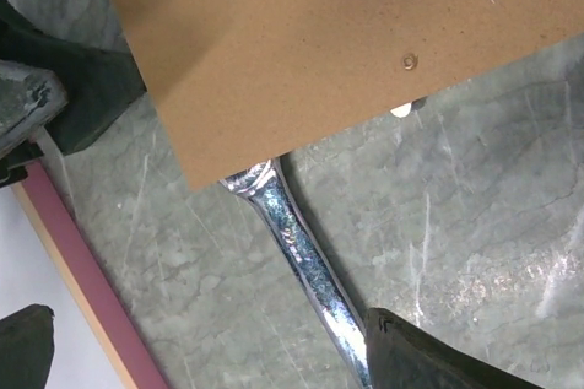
- range to the brown backing board at pixel (x=272, y=39) from gripper tips: 0.111 metres
